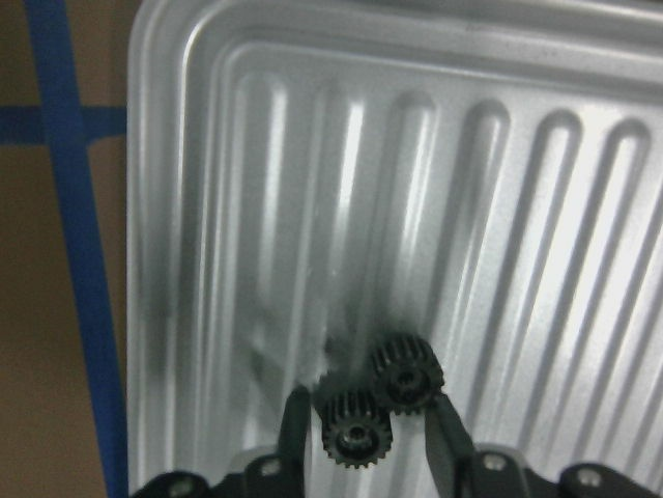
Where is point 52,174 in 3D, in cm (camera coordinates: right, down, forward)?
(-7.5, -2.0, 12.9)

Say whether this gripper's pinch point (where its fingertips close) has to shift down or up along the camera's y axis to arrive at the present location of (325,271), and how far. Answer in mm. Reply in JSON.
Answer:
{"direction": "up", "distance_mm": 51}

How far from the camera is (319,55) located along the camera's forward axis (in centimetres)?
12.2

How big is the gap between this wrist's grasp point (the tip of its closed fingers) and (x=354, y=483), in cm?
2.2

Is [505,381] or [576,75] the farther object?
[505,381]

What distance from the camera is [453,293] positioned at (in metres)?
0.143

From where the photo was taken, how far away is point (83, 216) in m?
0.132

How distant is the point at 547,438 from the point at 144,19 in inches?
6.70

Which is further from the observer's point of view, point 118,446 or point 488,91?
point 118,446

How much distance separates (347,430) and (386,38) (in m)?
0.110

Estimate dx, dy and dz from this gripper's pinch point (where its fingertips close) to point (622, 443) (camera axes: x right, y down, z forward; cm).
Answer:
(8.6, 0.8, 0.1)

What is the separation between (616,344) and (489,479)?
0.241 ft

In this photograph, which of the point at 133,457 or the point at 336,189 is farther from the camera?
the point at 133,457

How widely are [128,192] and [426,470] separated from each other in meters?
0.128

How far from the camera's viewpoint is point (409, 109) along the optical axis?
127 mm

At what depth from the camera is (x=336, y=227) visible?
135mm

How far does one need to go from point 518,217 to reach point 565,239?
0.016m

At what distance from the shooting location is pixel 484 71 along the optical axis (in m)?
0.125

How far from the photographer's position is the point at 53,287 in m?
0.138

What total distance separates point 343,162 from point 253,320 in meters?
0.053

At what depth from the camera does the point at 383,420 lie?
14.2 centimetres

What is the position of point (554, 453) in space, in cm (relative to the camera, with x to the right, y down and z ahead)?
(7.4, 6.9, 16.2)

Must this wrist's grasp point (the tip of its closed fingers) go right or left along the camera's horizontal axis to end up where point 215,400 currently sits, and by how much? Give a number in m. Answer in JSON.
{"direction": "left", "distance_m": 0.048}

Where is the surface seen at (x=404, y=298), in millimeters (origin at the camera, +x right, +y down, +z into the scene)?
(21, 15, 143)

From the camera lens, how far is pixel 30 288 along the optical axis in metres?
0.138
